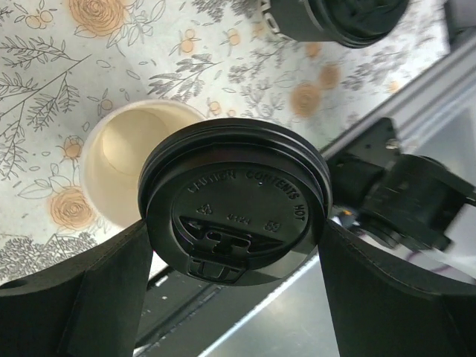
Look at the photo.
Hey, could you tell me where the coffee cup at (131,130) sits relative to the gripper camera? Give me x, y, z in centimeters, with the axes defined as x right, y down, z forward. (-10.2, -4.7, 29.1)
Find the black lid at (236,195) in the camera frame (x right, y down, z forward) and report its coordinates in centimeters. (-0.3, 0.5, 13.0)
